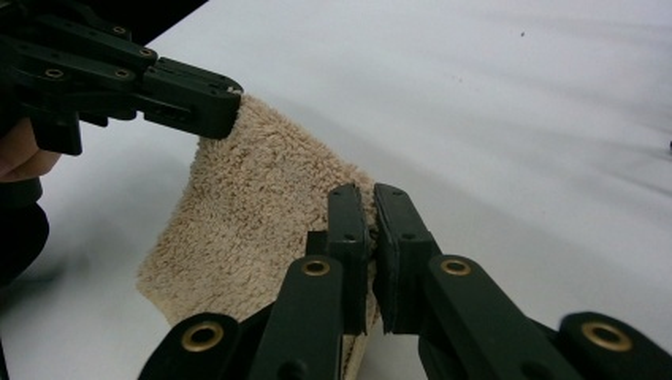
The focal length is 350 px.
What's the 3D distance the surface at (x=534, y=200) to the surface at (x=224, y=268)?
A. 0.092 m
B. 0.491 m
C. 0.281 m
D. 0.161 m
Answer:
D.
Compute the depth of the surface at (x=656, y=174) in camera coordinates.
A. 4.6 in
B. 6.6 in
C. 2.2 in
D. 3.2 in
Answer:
B.
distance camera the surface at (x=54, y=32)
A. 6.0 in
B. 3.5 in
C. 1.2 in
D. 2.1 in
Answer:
A.
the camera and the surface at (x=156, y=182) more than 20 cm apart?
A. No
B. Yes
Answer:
B.
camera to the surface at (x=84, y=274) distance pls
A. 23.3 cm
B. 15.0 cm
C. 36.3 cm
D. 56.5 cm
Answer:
A.
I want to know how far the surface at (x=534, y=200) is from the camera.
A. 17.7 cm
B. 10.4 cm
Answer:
A.
